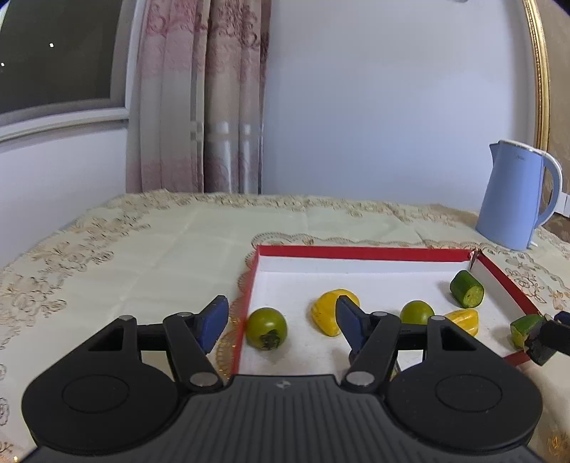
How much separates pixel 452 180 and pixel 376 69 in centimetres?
60.0

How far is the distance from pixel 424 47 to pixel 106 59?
125.6cm

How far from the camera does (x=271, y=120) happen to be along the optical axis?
124.2 centimetres

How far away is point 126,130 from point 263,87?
26.52 inches

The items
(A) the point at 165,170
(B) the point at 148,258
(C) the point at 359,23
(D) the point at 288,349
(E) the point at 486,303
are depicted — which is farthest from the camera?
(C) the point at 359,23

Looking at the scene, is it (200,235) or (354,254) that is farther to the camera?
(200,235)

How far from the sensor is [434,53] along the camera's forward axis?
80.2 cm

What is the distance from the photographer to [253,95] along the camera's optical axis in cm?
101.7

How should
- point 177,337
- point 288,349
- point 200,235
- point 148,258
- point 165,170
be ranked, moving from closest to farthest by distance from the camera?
point 177,337 → point 288,349 → point 148,258 → point 200,235 → point 165,170

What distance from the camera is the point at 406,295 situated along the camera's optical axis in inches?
11.03

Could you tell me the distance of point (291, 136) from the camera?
1233 mm

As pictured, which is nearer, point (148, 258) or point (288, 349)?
point (288, 349)

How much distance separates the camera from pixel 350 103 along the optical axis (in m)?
1.068

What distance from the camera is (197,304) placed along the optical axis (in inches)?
10.16

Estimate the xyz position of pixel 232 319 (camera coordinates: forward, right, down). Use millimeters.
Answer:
(242, -48, 77)

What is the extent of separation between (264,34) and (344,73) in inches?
17.67

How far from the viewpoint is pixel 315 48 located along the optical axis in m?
1.031

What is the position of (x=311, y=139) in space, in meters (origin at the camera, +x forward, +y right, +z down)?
(1.200, 0.132, -0.467)

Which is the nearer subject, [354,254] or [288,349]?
[288,349]

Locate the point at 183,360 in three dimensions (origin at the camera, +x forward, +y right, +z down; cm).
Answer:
(6.6, -2.8, 3.5)

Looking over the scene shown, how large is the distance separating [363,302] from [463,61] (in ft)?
3.817

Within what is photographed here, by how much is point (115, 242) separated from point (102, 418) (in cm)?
39.9

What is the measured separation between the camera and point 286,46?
3.516ft
